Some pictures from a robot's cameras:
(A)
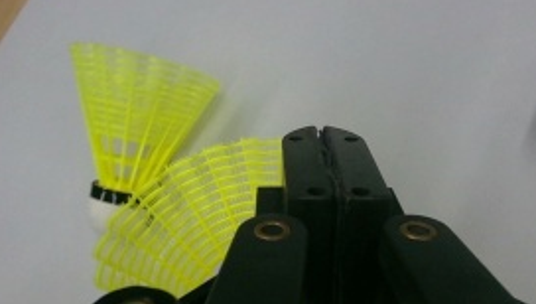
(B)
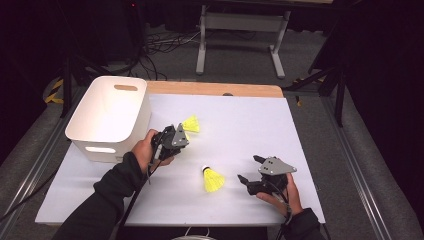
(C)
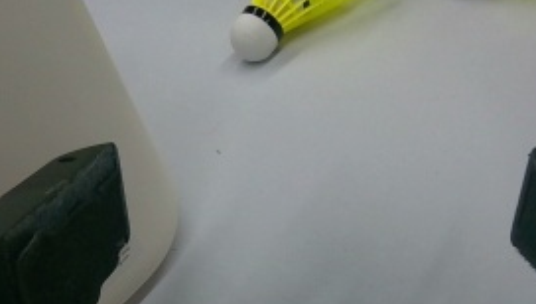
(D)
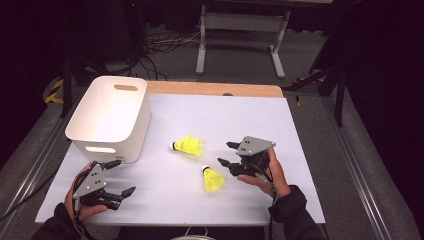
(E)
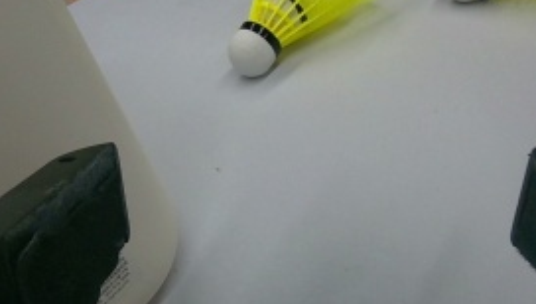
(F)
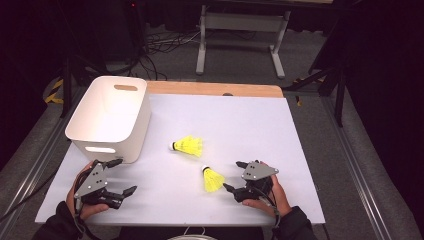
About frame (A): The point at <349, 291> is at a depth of 3.4 inches.
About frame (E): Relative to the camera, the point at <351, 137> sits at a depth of 7.8 inches.
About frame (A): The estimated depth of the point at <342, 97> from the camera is 7.5 inches.
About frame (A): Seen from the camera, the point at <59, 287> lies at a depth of 8.3 inches.
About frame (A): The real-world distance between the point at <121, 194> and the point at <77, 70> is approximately 2.1 inches.
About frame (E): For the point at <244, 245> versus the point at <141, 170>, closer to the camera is the point at <141, 170>.
